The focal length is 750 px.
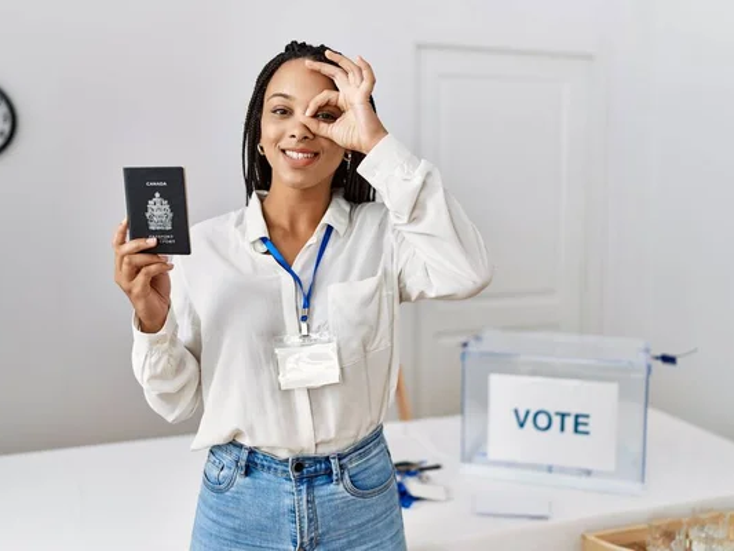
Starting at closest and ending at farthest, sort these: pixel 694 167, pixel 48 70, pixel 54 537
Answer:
1. pixel 54 537
2. pixel 48 70
3. pixel 694 167

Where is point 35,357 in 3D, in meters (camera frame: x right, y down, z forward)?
(-1.02, 0.25, 2.30)

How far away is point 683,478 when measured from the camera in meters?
1.84

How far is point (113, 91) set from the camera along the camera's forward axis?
2298 mm

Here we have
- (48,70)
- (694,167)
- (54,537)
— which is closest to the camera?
(54,537)

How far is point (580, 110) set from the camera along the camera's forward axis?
118 inches

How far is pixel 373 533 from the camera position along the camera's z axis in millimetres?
1148

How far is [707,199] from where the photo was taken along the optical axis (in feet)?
8.58

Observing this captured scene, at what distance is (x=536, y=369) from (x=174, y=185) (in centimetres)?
112

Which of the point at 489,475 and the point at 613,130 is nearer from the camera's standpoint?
the point at 489,475

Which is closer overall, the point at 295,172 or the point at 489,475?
the point at 295,172

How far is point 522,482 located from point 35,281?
60.5 inches

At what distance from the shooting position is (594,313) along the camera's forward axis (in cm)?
309

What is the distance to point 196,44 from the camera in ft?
7.80

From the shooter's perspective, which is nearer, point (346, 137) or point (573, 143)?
point (346, 137)

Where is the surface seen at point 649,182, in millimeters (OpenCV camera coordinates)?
(1107, -365, 2931)

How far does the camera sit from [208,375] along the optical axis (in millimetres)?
1150

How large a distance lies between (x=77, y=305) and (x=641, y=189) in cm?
213

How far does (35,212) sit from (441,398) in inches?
61.8

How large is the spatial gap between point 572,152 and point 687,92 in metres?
0.47

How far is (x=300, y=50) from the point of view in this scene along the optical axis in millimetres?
1193

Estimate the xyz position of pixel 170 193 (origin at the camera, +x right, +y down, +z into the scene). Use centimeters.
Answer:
(-28, -12, 107)

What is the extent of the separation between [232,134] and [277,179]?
1.32 metres
